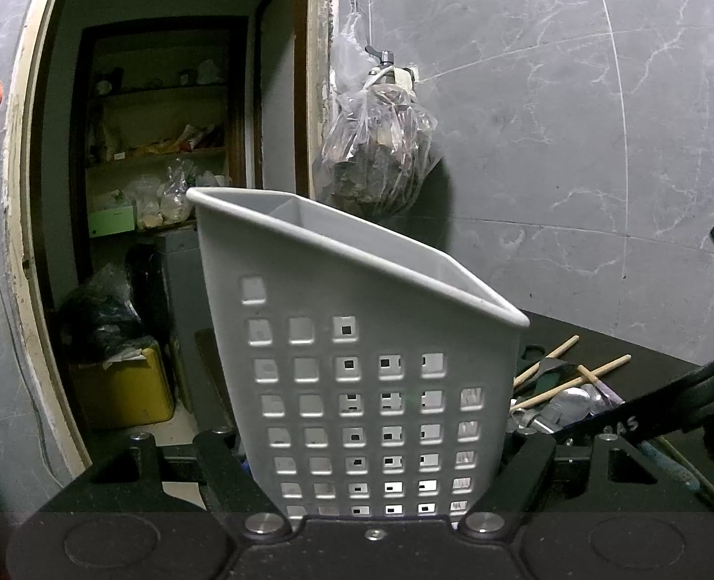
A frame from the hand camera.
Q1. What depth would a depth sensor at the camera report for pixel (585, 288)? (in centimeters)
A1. 48.4cm

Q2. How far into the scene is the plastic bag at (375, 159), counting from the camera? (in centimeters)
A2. 59.0cm

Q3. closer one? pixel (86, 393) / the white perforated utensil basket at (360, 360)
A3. the white perforated utensil basket at (360, 360)

